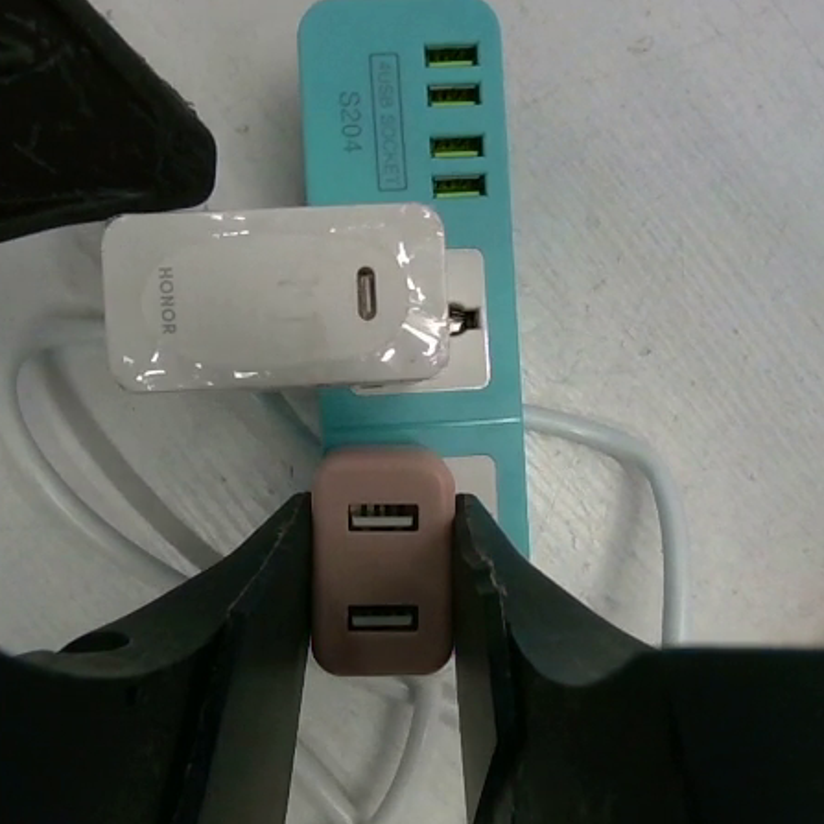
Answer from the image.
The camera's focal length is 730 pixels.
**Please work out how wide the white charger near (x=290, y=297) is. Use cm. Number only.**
2.7

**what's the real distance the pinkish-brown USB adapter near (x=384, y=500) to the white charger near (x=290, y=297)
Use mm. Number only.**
37

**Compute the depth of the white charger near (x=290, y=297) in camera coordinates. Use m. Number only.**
0.110

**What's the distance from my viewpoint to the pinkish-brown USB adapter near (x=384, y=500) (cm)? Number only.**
12.4

